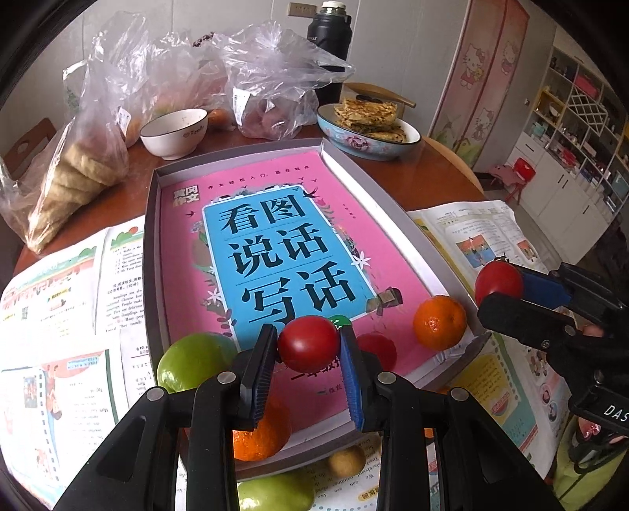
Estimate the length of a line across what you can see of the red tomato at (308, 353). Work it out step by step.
True size ≈ 2.9 cm
Edges: (308, 315), (308, 375)
Size in pixels = 375 - 315 = 60 px
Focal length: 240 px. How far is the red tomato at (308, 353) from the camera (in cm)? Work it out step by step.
Distance from the camera = focal length · true size / size in pixels = 240 · 2.9 / 60 = 11.6 cm
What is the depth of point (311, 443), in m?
0.12
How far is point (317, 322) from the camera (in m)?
0.11
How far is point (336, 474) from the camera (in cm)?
10.7
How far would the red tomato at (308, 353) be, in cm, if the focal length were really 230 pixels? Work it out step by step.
Distance from the camera = focal length · true size / size in pixels = 230 · 2.9 / 60 = 11.1 cm
